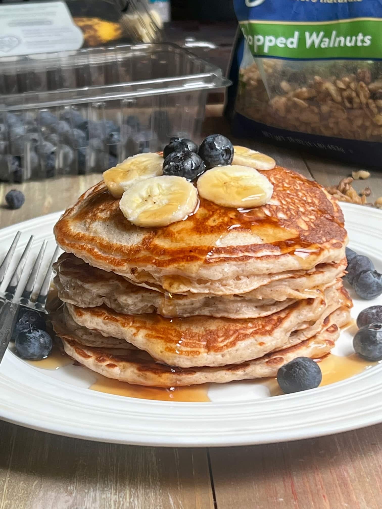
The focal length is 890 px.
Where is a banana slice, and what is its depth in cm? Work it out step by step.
Location: (159, 201)
Opposite edges: (120, 208), (196, 194)
Apparent span = sqrt((196 - 120)^2 + (208 - 194)^2) = 77 px
Physical span: about 3.1 cm
Depth = focal length * physical span / apparent span = 890 * 3.1 / 77 = 35.8 cm
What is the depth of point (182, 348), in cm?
35.0
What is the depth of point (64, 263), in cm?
38.4
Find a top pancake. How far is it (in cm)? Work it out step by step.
Location: (209, 235)
Opposite edges: (58, 244), (343, 229)
Apparent span = sqrt((343 - 58)^2 + (244 - 229)^2) = 285 px
Physical span: about 11.4 cm
Depth = focal length * physical span / apparent span = 890 * 11.4 / 285 = 35.6 cm
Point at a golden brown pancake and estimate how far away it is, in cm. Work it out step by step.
Location: (189, 376)
Opposite edges: (75, 360), (330, 350)
Apparent span = sqrt((330 - 75)^2 + (360 - 350)^2) = 255 px
Physical span: about 10.2 cm
Depth = focal length * physical span / apparent span = 890 * 10.2 / 255 = 35.6 cm
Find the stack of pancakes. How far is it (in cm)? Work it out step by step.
Location: (203, 286)
Opposite edges: (54, 313), (343, 270)
Apparent span = sqrt((343 - 54)^2 + (313 - 270)^2) = 292 px
Physical span: about 11.8 cm
Depth = focal length * physical span / apparent span = 890 * 11.8 / 292 = 36.0 cm
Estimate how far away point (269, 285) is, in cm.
35.4
